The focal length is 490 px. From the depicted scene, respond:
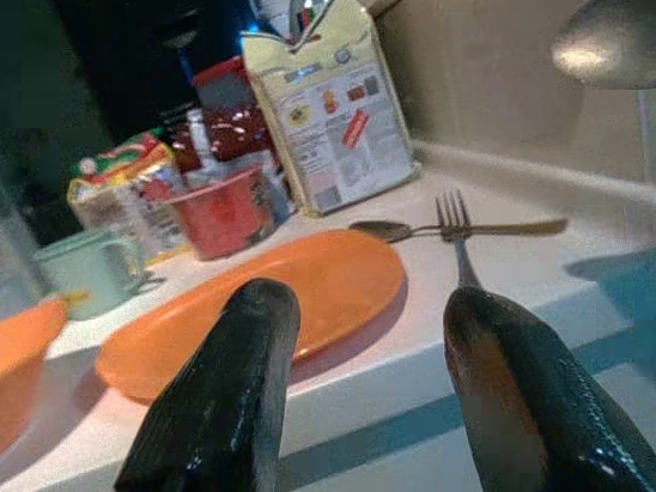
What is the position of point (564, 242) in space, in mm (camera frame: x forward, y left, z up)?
(299, -146, 2)

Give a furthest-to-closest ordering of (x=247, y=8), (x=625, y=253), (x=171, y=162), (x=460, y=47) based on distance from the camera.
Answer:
(x=247, y=8) > (x=171, y=162) > (x=460, y=47) > (x=625, y=253)

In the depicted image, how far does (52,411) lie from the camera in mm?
313

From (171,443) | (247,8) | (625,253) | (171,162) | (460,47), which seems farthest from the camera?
(247,8)

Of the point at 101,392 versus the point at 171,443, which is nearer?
the point at 171,443

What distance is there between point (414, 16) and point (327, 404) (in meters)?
0.408

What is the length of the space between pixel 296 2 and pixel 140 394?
507mm

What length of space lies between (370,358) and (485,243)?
13.6 centimetres

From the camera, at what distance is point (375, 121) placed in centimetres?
54.4

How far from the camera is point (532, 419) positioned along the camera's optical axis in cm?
6.1

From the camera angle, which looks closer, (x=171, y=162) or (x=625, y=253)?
(x=625, y=253)

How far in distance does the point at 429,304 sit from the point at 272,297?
0.683 feet

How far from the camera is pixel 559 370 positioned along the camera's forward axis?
0.064 m

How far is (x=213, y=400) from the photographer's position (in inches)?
2.50

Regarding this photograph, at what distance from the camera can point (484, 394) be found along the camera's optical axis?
8.0cm

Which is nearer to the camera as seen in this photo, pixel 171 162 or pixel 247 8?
pixel 171 162

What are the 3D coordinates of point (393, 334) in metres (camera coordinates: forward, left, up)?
(0.267, -0.036, -0.049)

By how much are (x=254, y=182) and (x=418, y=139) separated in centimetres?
21.7

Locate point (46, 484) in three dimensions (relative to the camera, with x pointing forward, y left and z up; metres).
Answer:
(0.242, 0.142, -0.120)

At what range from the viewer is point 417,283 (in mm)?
317

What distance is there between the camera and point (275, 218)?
24.27 inches

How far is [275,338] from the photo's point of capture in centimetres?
7.9

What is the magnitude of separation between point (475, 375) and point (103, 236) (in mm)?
484
